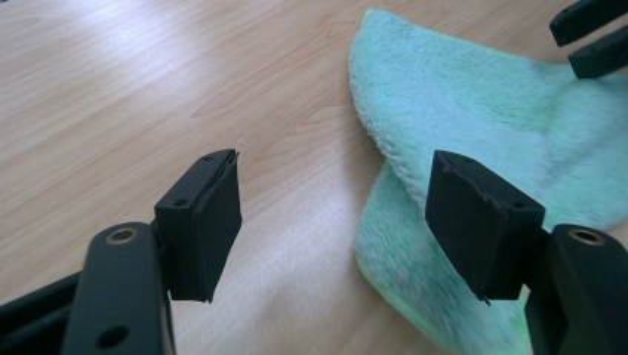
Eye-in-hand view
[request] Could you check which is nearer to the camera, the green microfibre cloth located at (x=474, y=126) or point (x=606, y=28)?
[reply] The green microfibre cloth located at (x=474, y=126).
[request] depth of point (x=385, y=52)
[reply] 9.2 inches.
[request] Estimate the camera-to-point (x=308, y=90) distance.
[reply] 8.8 inches.
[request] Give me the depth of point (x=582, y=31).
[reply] 8.5 inches.
